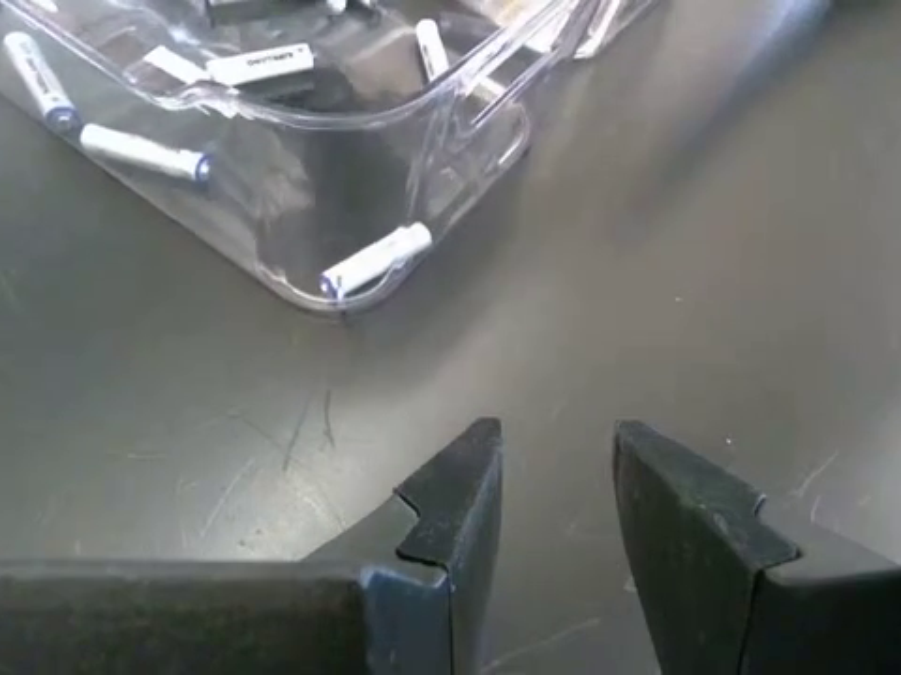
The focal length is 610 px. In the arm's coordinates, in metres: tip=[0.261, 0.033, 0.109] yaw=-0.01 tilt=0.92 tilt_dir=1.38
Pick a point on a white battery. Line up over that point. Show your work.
White battery: at (410, 240)
Going straight down, the gripper lands at: (460, 567)
Offset right in the picture: about -0.027 m
Offset up in the picture: about 0.116 m
Picture right, in the arm's axes = (cos(yaw), sin(yaw)) = (cos(-0.01), sin(-0.01)) = (1.000, -0.010)
Picture up, in the arm's axes = (-sin(yaw), cos(yaw)) = (0.010, 1.000)
Move = offset right * picture right + offset up * picture up = -0.027 * (1.000, -0.010) + 0.116 * (0.010, 1.000) = (-0.026, 0.116) m
Goal = tip + move = (0.261, 0.033) + (-0.026, 0.116) = (0.235, 0.149) m
Distance to move = sqrt((-0.026)^2 + 0.116^2) = 0.119 m
Lined up to begin with (within 0.02 m)? 0.119 >= 0.02, so no
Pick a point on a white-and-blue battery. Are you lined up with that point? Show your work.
White-and-blue battery: at (21, 47)
Going straight down, the gripper lands at: (460, 567)
Offset right in the picture: about -0.183 m
Offset up in the picture: about 0.179 m
Picture right, in the arm's axes = (cos(yaw), sin(yaw)) = (cos(-0.01), sin(-0.01)) = (1.000, -0.010)
Picture up, in the arm's axes = (-sin(yaw), cos(yaw)) = (0.010, 1.000)
Move = offset right * picture right + offset up * picture up = -0.183 * (1.000, -0.010) + 0.179 * (0.010, 1.000) = (-0.181, 0.181) m
Goal = tip + move = (0.261, 0.033) + (-0.181, 0.181) = (0.080, 0.214) m
Distance to move = sqrt((-0.181)^2 + 0.181^2) = 0.256 m
Lined up (within 0.02 m)? 0.256 >= 0.02, so no
